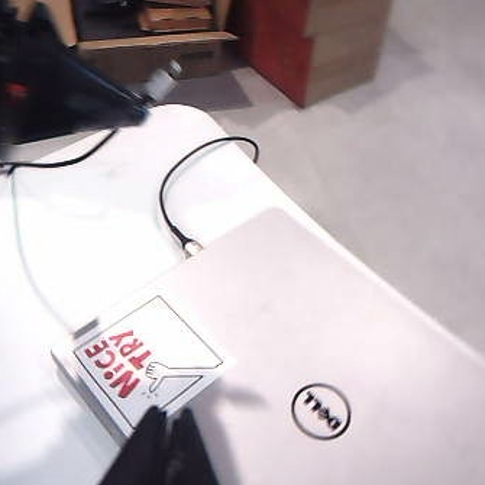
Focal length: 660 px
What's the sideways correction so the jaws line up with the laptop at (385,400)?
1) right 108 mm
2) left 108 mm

1

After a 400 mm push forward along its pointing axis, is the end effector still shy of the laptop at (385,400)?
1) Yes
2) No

2

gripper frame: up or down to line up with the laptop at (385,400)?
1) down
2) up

1

